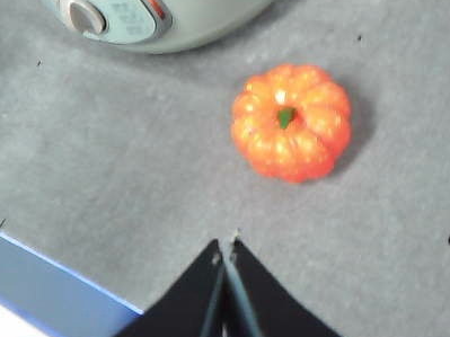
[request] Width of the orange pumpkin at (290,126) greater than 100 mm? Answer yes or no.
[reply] No.
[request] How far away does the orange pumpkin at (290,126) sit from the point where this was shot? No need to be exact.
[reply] About 325 mm.
